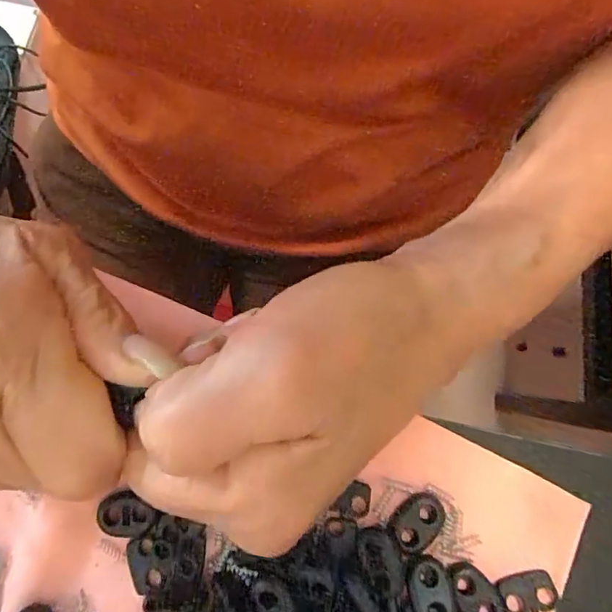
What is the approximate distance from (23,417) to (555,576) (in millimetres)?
178

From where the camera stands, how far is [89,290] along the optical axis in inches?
5.46

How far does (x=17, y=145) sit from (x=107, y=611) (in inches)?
19.17

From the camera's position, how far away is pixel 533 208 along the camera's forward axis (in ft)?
0.532

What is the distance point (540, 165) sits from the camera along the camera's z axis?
0.179m

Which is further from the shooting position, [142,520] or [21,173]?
[21,173]

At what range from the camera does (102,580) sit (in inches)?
7.15

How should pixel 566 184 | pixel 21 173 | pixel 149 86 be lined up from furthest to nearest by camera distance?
pixel 21 173
pixel 149 86
pixel 566 184

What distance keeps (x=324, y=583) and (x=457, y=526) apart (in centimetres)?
5.1

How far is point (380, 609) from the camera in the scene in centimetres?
17.9

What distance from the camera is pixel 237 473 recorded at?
4.56 inches

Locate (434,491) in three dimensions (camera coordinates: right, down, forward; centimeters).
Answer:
(4.4, 6.5, 19.1)

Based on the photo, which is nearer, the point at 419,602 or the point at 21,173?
the point at 419,602

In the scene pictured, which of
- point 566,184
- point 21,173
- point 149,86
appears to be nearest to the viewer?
point 566,184

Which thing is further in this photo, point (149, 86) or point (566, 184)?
point (149, 86)

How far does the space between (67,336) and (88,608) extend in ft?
0.373

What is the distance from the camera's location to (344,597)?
6.98 inches

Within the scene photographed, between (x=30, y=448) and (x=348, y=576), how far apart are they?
11.4 centimetres

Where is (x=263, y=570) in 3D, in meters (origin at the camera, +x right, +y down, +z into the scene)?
(-0.016, 0.090, 0.179)

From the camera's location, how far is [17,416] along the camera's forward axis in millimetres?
118

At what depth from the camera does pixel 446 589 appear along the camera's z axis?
0.182m

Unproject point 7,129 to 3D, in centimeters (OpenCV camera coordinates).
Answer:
(-32.5, -19.2, 49.2)

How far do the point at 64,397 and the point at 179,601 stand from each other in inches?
3.85
